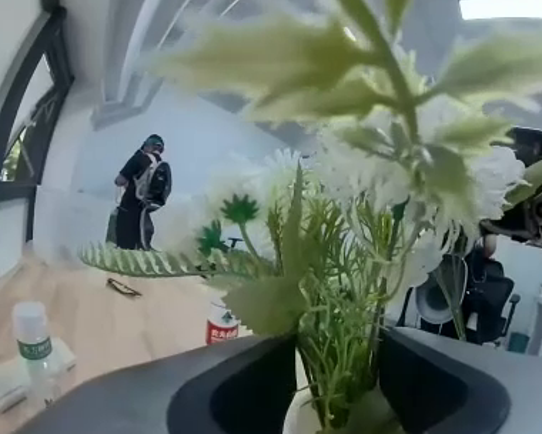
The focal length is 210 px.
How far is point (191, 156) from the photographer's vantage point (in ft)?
9.50

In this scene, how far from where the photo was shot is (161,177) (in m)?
2.08

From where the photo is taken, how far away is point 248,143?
11.085 feet

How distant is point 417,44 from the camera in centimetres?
165.8

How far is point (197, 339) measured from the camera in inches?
17.77

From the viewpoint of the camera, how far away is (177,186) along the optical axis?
9.209 feet

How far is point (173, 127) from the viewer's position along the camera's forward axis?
2.72m

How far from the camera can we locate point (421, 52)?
1725 millimetres

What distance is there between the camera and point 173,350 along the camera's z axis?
0.40 m
